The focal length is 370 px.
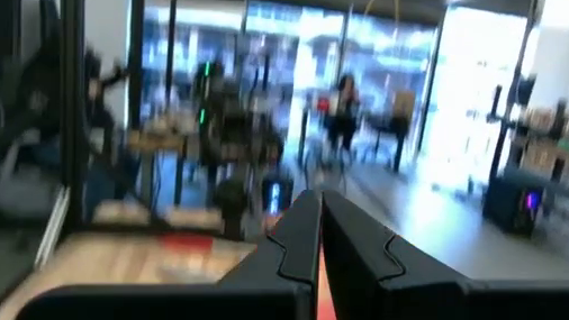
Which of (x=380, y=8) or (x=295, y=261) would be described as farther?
(x=380, y=8)

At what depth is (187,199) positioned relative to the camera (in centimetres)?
279.2

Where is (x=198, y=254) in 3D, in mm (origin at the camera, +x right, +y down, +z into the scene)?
(-191, 209, 827)

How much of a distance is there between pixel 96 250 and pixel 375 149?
4.442m

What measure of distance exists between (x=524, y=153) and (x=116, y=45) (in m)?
3.798

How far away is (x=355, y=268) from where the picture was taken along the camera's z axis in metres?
0.075

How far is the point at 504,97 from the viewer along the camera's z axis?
4.031 m

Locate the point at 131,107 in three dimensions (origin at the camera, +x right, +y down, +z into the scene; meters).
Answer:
(-0.970, -0.336, 2.327)

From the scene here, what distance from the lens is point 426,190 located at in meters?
4.367

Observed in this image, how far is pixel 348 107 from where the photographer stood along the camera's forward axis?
431.9cm

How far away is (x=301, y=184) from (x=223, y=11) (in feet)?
6.492

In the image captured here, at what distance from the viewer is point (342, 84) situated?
4261mm

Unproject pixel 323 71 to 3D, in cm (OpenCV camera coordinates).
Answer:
(44.7, -102.3, 418.4)

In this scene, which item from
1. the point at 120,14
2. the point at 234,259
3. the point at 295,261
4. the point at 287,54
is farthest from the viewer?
the point at 287,54

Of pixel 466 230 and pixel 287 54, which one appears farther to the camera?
pixel 287 54

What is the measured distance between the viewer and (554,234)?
3337mm

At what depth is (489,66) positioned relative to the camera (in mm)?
4236

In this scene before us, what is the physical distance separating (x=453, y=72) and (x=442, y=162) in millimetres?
1135

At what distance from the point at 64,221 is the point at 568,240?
3.942 meters

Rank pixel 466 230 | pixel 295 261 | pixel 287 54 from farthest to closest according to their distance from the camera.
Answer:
pixel 287 54 > pixel 466 230 > pixel 295 261

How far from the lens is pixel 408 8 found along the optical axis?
167.17 inches

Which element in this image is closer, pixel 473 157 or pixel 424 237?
pixel 424 237

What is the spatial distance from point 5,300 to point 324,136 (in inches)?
151.64
